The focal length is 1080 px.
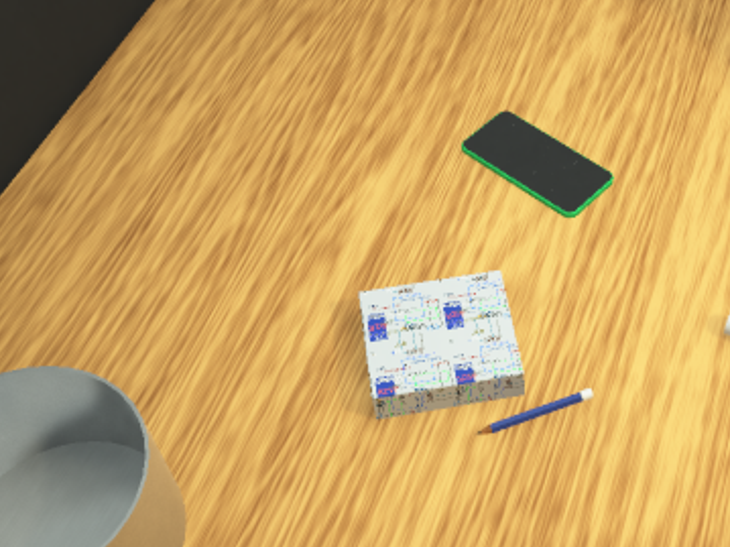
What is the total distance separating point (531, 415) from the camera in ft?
3.08

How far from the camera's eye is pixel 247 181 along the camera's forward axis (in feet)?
3.85

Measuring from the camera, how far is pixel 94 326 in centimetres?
107.8

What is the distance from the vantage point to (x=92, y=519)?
942mm

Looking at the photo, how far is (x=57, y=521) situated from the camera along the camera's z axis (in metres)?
0.95

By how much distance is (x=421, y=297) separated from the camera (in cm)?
100.2

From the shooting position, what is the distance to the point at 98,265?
44.36 inches

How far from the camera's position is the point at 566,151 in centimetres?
113.5
